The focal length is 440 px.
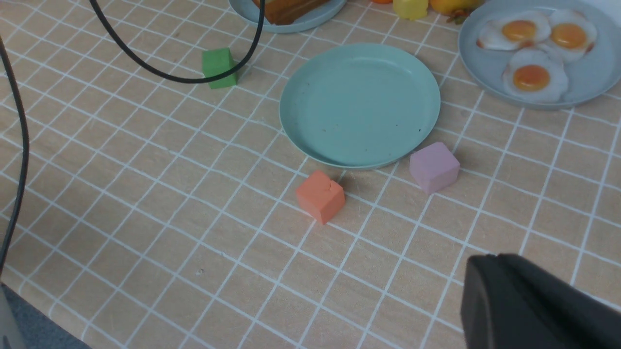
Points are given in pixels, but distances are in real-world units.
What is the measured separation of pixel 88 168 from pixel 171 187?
120 mm

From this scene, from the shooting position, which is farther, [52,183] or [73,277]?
[52,183]

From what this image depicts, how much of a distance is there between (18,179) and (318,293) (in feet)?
1.356

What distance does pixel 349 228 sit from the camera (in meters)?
0.456

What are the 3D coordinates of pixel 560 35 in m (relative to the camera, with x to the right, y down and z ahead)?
(0.289, -0.177, 0.530)

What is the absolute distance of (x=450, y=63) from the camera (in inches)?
21.67

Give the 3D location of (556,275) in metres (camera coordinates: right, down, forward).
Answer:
(0.215, 0.084, 0.403)

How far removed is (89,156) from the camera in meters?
0.557

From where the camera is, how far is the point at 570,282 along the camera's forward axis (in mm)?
398

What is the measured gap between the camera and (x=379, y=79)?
0.549 meters

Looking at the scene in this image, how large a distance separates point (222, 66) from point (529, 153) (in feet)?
1.232

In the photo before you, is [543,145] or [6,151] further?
[6,151]

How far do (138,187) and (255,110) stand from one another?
0.553 ft

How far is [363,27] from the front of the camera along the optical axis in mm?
603

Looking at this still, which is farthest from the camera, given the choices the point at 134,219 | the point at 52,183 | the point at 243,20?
the point at 243,20

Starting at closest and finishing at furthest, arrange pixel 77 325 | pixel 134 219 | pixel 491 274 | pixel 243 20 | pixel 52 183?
pixel 491 274 → pixel 77 325 → pixel 134 219 → pixel 52 183 → pixel 243 20

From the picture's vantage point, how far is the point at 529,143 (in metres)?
0.477

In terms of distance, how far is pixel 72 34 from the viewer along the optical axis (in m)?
0.694

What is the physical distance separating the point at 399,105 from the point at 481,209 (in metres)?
0.158

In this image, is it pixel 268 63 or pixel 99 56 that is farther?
pixel 99 56

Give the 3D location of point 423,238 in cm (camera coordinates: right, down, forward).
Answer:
(10.3, 5.6, 43.9)

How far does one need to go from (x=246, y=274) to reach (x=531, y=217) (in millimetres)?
288

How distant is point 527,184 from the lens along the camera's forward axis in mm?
452
